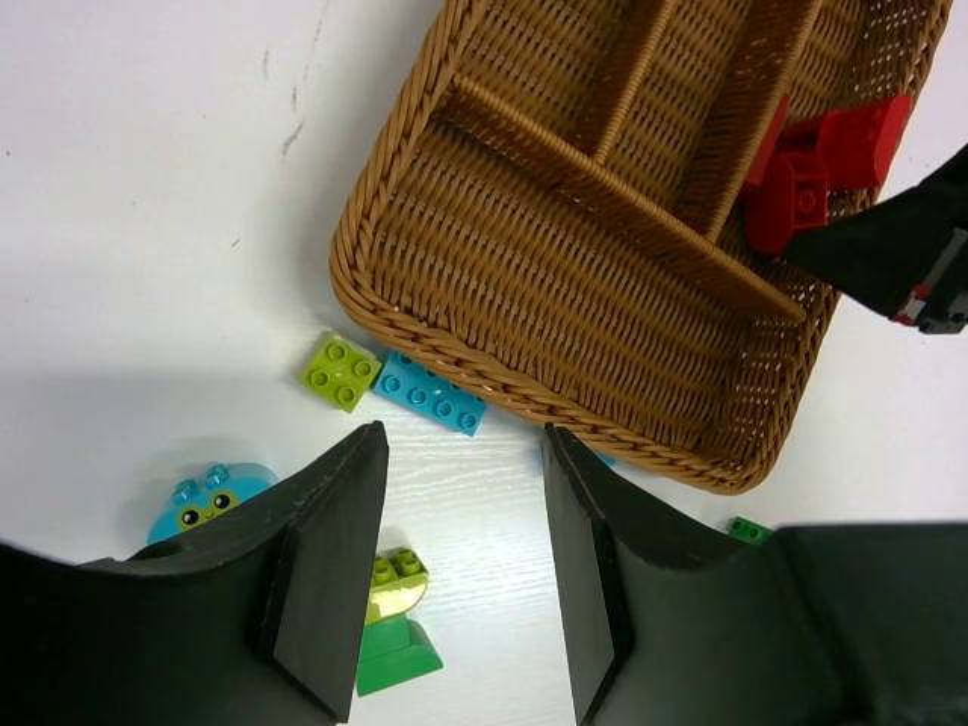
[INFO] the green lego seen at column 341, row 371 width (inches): 1.2
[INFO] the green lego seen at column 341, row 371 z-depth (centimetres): 30.5
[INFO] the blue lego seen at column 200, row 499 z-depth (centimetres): 27.3
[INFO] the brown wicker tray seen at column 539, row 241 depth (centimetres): 35.2
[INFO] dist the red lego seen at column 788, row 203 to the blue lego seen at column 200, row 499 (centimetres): 37.8
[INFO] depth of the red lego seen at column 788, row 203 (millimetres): 375
